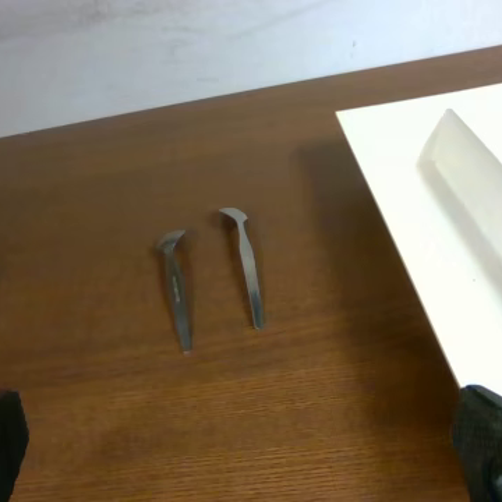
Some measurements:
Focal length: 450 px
If I wanted my jaws lined up with the dull metal spoon located at (168, 241), how far would I slide sideways? [inches] Answer in a sentence.
=> The side offset from the fingertips to the dull metal spoon located at (168, 241) works out to 2.4 in to the left.
In the direction the gripper is pointing, how far off is the dull metal spoon located at (168, 241)? [inches] Answer in a sentence.
=> Moving straight along its axis, the tool tip reaches the level of the dull metal spoon located at (168, 241) after 10.6 in.
